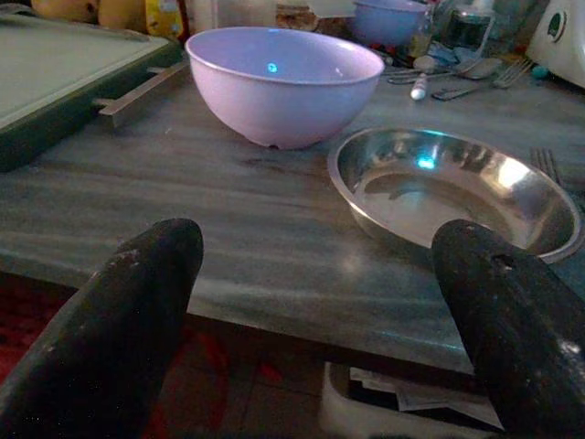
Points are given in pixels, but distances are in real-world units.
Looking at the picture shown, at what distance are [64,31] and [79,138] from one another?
22.0 cm

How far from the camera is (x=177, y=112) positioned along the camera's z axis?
30.6 cm

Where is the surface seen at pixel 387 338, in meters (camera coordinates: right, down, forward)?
(0.038, 0.052, 0.162)

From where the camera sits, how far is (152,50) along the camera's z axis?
0.374m

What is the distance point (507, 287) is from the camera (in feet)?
0.228

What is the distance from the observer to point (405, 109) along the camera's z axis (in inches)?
14.79

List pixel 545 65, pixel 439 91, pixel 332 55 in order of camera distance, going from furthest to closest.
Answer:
pixel 545 65, pixel 439 91, pixel 332 55

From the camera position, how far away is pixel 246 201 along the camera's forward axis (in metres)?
0.221

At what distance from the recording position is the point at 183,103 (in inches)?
12.59

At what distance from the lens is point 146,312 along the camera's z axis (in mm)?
70

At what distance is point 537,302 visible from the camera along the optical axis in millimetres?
64

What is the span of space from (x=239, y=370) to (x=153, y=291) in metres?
0.853

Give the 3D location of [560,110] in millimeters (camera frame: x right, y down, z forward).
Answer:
(305, -130, 433)

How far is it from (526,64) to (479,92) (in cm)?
21.4

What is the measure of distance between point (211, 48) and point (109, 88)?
3.61 inches

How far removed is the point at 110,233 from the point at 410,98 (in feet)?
1.111

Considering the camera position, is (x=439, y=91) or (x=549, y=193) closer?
(x=549, y=193)

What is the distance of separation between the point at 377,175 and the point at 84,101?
0.222m

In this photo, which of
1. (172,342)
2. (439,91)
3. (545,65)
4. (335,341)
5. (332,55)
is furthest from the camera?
(545,65)

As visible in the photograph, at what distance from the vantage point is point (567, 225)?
193 mm

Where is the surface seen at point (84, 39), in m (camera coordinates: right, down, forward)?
(-0.225, -0.187, 0.377)

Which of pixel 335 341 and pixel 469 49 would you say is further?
pixel 469 49

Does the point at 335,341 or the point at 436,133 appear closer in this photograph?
the point at 335,341
